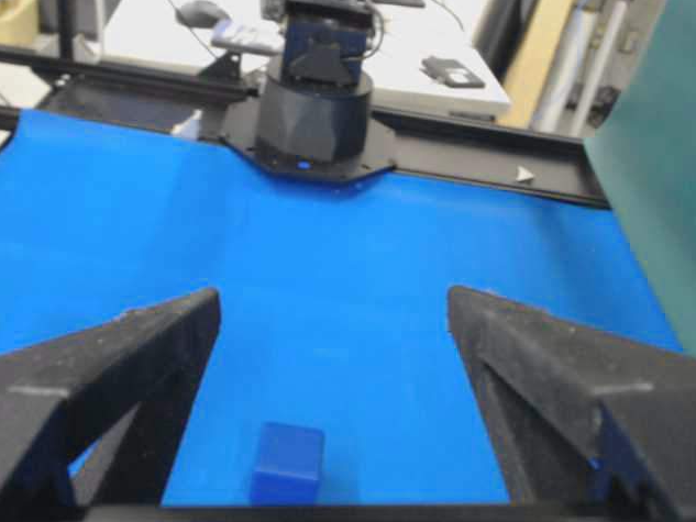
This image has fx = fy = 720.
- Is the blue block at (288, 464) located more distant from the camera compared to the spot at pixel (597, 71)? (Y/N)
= N
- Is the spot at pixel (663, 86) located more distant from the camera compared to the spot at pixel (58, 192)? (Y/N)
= Y
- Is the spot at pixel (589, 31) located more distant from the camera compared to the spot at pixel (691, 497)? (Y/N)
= Y
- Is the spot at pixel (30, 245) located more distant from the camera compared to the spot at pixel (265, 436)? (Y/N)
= Y
